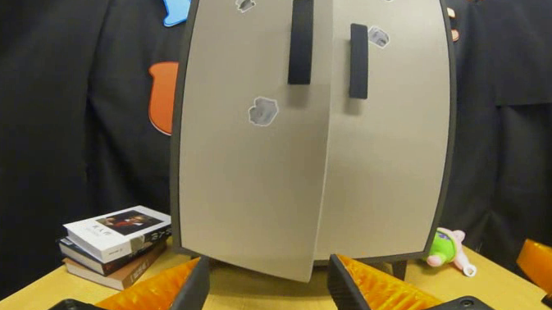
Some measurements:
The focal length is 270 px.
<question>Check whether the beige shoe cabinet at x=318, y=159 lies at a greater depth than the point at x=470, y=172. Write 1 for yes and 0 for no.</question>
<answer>0</answer>
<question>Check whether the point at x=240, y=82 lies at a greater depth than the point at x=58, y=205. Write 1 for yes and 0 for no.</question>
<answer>0</answer>
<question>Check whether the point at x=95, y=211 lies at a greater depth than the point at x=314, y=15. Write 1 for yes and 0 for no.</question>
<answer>1</answer>
